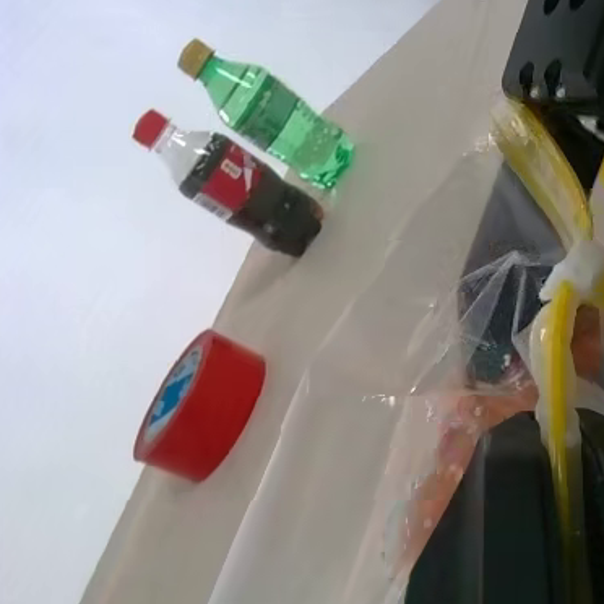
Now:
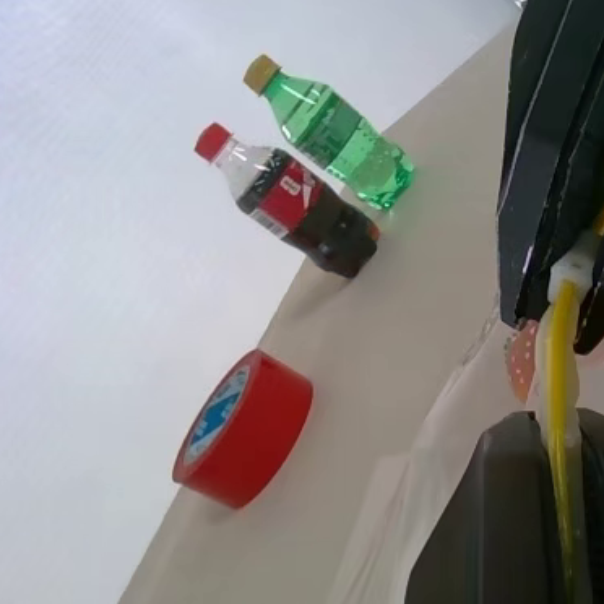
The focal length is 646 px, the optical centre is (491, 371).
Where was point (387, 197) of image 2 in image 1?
[329, 176]
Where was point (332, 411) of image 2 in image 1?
[283, 386]
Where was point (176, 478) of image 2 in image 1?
[137, 456]
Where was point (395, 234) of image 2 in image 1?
[338, 213]
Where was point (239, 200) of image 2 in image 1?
[181, 185]
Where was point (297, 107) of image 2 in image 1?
[234, 91]
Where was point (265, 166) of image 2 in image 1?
[205, 150]
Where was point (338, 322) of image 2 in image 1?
[287, 300]
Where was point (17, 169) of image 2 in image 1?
out of view
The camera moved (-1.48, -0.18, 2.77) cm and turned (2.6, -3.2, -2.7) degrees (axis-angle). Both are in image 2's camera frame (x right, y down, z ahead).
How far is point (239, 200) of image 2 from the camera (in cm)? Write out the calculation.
In image 1: (181, 185)
Lens distortion: small
With the camera's turn undone = (181, 185) rotated by (-2.6, 3.2, 2.7) degrees = (236, 207)
Parallax in y = 207 − 200 = 7 px, too small to triangulate
Estimated depth ≈ 49.8 cm
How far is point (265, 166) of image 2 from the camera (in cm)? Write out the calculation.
In image 1: (205, 150)
Lens distortion: small
With the camera's turn undone = (205, 150) rotated by (-2.6, 3.2, 2.7) degrees = (260, 175)
Parallax in y = 175 − 166 = 9 px, too small to triangulate
Estimated depth ≈ 49.6 cm
